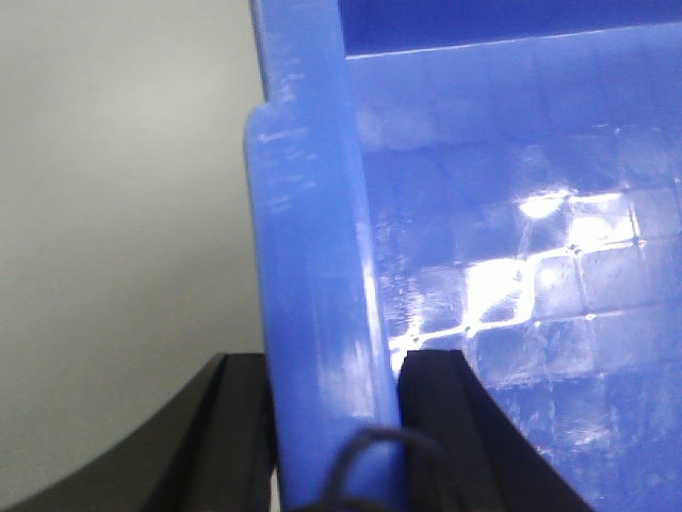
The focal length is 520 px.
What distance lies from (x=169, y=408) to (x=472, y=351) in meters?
0.204

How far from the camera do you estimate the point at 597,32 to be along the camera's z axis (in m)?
0.303

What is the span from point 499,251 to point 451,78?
9.5 cm

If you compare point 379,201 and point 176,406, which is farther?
point 379,201

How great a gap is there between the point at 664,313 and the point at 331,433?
26.3cm

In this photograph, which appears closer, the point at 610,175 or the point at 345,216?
the point at 345,216

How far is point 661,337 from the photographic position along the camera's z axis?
0.274 metres

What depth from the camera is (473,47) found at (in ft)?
0.949

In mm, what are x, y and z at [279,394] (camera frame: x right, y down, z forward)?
(-8, 25, 83)

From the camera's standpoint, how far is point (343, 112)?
0.092 m

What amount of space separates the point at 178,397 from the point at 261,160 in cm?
4.2

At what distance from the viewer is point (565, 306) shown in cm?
26.4

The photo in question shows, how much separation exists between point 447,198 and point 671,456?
16.8cm

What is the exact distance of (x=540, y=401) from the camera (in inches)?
10.17

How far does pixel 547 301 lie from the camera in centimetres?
26.2

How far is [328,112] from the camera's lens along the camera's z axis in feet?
0.302

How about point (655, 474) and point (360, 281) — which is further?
point (655, 474)

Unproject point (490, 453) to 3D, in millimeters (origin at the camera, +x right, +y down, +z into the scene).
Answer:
(23, 31, 74)

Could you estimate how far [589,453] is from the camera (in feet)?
0.838

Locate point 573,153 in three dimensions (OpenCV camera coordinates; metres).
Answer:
(0.126, -0.042, 0.274)

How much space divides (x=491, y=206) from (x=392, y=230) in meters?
0.051
